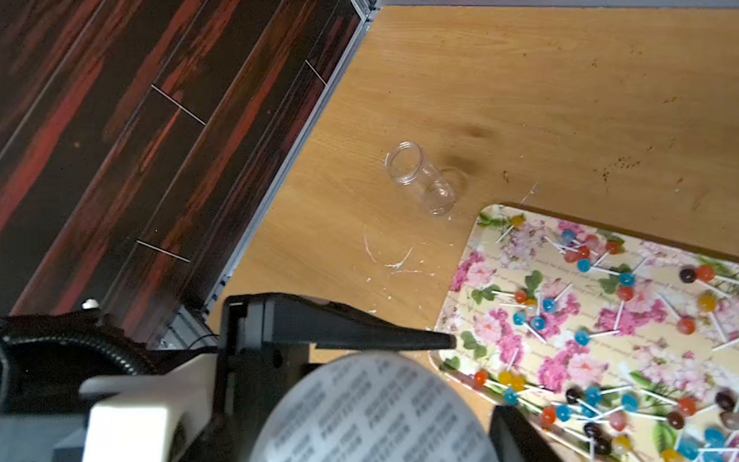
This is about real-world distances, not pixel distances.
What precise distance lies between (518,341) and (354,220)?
0.303m

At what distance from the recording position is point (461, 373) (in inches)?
19.67

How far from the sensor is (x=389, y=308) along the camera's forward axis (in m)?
0.580

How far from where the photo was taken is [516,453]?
0.281 feet

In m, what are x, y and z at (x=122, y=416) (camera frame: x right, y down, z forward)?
(-0.062, 0.043, 0.101)

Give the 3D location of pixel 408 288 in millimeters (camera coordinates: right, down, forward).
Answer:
(54, 75, 576)

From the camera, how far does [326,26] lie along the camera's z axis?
32.95 inches

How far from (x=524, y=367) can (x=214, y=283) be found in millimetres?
627

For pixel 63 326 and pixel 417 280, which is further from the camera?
pixel 417 280

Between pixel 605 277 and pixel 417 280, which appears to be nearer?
pixel 605 277

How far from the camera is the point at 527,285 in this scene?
0.494 meters

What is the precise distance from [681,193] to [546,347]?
21.5 centimetres

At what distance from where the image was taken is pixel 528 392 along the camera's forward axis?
1.503 ft

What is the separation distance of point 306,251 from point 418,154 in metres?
0.279

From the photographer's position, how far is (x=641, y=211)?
1.528ft

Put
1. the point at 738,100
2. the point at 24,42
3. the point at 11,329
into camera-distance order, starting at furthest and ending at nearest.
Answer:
the point at 24,42
the point at 738,100
the point at 11,329

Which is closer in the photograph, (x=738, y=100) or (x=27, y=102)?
(x=738, y=100)

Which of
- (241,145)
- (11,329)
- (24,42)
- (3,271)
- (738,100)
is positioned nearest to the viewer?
(11,329)

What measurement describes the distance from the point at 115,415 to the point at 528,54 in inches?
26.11

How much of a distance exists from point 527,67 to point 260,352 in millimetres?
582

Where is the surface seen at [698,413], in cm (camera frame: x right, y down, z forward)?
(29.7, 15.3, 38.6)

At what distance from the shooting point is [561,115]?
0.550m

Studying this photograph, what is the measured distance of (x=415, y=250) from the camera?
591mm
